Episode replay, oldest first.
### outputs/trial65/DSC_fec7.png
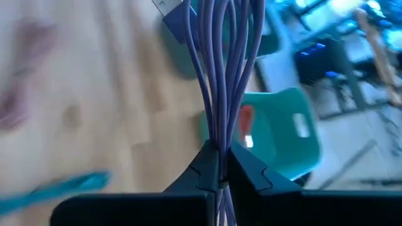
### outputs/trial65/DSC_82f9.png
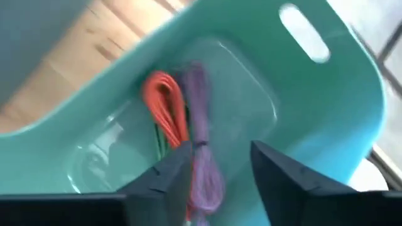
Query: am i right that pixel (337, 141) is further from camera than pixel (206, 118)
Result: No.
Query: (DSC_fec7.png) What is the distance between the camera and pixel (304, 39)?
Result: 9.5 ft.
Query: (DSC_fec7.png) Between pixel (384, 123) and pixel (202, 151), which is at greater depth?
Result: Pixel (384, 123).
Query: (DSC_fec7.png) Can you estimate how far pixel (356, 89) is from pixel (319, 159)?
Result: 8.2 ft.
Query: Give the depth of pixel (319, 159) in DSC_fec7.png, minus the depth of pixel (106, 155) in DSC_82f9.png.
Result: 0.8 ft.
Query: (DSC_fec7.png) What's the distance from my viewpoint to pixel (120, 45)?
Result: 1.2 ft.
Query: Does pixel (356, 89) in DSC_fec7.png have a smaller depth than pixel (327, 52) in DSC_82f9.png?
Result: No.
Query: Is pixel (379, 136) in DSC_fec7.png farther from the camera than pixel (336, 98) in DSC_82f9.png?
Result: Yes.
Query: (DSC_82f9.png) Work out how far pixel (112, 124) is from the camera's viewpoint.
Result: 0.7 ft.
